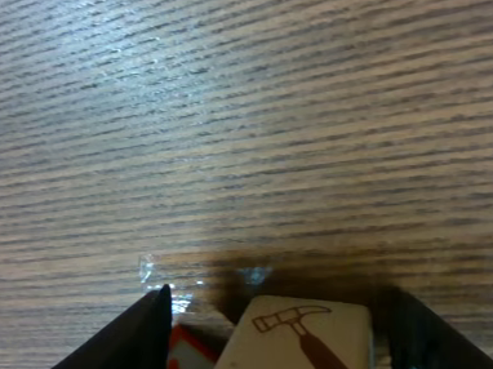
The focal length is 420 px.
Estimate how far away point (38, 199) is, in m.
0.116
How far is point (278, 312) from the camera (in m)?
0.097
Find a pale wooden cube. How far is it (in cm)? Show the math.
Position in the image: (298, 347)
Edges: (229, 343), (372, 343)
Apparent size = 372 − 229 = 143 px
Actual size ≈ 3.0 cm
Depth = focal length × actual size / apparent size = 420 × 3.0 / 143 = 8.8 cm
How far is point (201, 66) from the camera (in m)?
0.094
